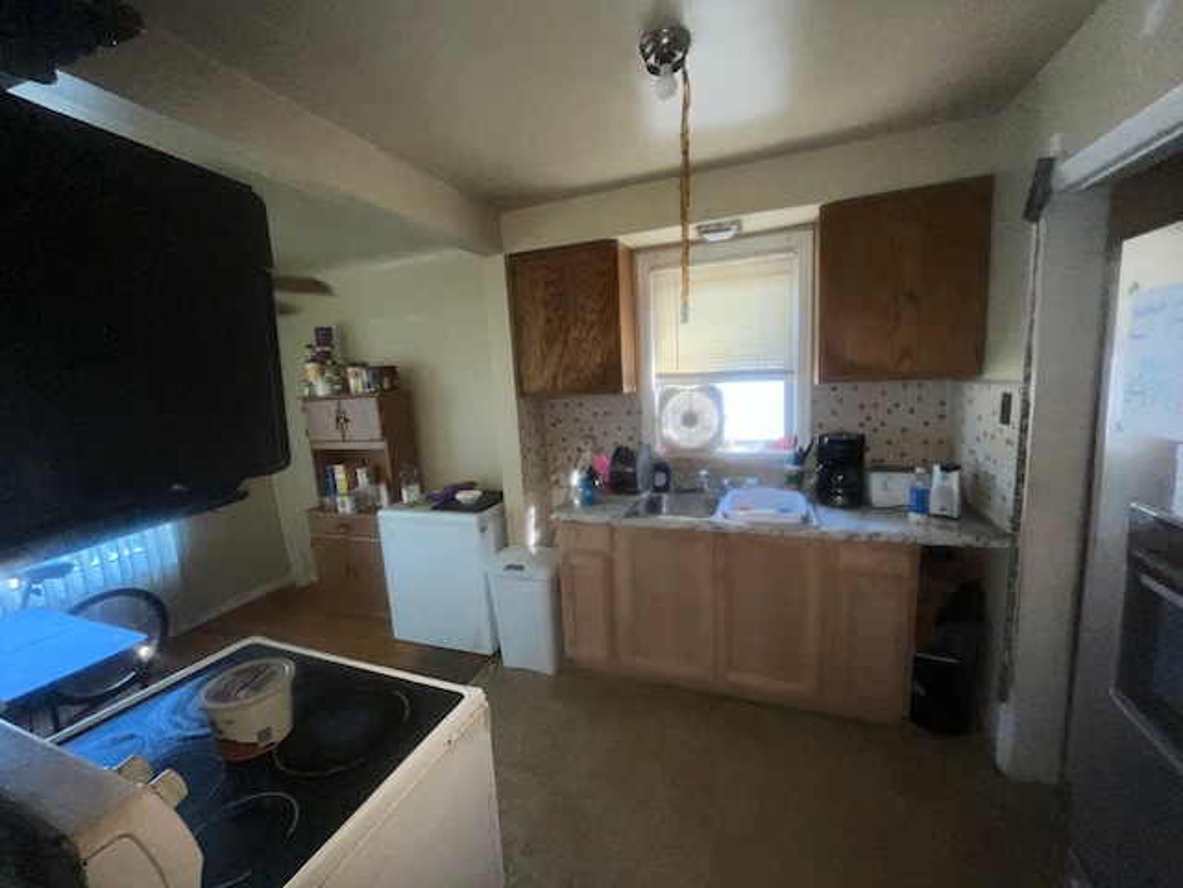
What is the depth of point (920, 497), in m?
1.843
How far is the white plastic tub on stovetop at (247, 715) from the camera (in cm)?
86.7
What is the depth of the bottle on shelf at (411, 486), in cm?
295.5
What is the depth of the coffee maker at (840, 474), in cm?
208.4
